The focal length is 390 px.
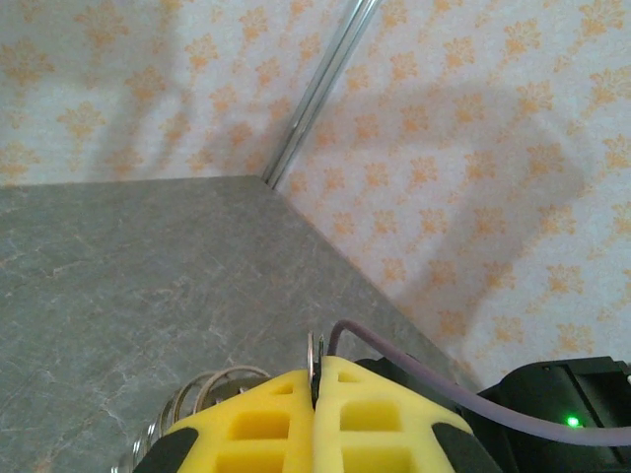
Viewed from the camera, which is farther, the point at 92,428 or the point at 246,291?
the point at 246,291

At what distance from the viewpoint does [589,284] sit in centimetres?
57.9

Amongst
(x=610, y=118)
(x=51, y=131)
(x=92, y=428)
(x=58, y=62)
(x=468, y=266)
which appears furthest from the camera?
(x=468, y=266)

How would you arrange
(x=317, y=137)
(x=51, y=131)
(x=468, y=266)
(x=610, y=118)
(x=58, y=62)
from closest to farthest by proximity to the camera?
(x=58, y=62) → (x=51, y=131) → (x=610, y=118) → (x=468, y=266) → (x=317, y=137)

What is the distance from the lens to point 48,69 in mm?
436

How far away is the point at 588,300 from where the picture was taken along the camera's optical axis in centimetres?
58.2

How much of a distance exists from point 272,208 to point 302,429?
72.4 centimetres

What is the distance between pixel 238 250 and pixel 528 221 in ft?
1.523

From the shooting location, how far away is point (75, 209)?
20.10 inches

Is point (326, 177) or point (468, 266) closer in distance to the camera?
point (468, 266)

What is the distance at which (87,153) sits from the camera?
536 millimetres

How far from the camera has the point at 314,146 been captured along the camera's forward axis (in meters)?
0.822

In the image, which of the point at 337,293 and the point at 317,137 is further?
the point at 317,137

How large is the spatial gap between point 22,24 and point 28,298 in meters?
0.279

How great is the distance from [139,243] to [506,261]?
56.9 centimetres

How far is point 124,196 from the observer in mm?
580

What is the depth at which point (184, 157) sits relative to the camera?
672mm

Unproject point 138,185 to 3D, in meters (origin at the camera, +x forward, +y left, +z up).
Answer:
(0.619, 0.276, 0.083)

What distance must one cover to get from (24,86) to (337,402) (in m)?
0.526

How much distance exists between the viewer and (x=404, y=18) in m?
0.672

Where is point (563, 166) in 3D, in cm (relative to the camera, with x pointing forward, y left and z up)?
(57.5, -37.8, 10.7)

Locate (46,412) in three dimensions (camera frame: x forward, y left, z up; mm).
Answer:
(319, 219, -146)

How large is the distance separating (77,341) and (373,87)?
624 millimetres
